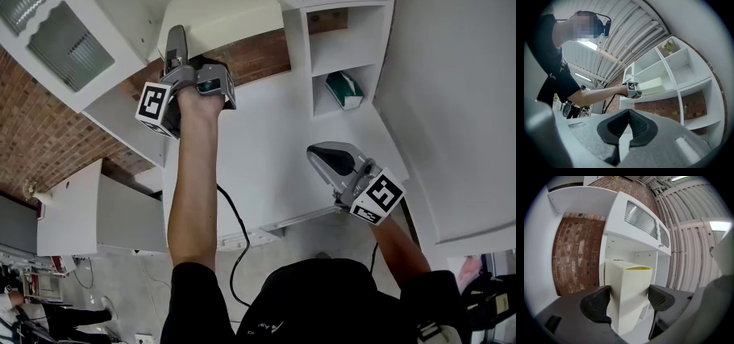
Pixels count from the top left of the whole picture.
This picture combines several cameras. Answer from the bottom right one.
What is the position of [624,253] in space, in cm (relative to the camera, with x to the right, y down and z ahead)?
(-4.7, -6.7, 46.5)

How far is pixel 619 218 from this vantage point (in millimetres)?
152

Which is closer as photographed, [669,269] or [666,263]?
[666,263]

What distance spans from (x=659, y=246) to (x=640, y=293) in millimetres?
327

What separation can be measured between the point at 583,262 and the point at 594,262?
94mm

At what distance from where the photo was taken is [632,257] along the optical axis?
513 mm

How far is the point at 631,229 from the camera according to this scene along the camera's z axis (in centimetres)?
18.0

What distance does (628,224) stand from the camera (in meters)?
0.173

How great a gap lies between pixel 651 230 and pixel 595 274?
22.22 inches

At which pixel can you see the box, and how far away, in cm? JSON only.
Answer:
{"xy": [627, 284], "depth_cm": 6.3}

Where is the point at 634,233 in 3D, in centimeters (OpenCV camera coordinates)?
(1.9, -11.0, 18.6)

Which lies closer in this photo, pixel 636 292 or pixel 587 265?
pixel 636 292

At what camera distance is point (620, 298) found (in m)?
0.061

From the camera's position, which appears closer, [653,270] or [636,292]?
[636,292]

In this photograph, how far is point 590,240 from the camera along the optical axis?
35.6cm

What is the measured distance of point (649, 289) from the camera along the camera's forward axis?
8.2 cm

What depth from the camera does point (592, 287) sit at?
370 mm

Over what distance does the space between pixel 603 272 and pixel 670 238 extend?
5.144 feet
